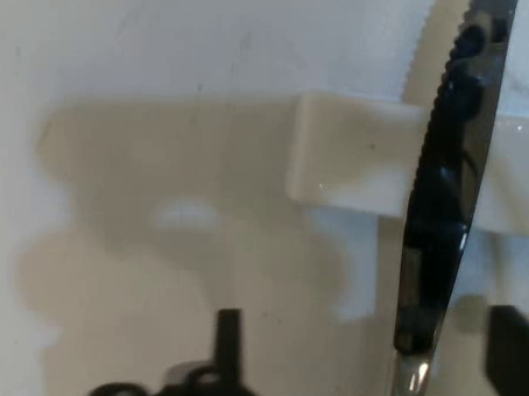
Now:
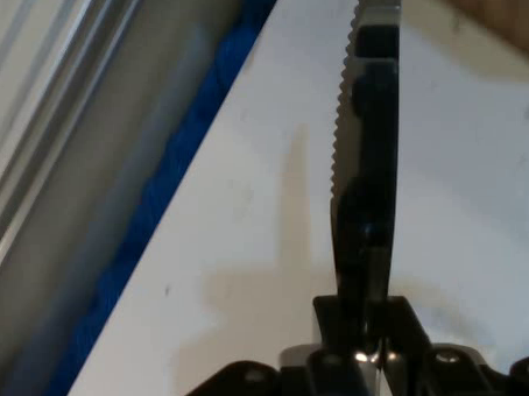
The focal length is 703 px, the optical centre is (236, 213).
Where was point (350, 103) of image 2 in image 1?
moved
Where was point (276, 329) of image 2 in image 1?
[145, 195]
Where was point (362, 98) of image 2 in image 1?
moved
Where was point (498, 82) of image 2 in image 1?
out of view
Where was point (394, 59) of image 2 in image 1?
moved
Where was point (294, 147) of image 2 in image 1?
out of view
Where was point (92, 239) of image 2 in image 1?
out of view
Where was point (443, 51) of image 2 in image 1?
out of view
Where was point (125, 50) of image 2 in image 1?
out of view
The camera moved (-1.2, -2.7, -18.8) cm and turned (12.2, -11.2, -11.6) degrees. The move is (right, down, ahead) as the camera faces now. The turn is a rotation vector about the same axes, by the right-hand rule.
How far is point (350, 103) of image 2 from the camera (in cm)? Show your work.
Match in image 1: it moved, so can't triangulate
Depth by eye ≈ 15.4 cm
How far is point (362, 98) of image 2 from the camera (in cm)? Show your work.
Match in image 1: it moved, so can't triangulate
Depth by eye ≈ 15.1 cm
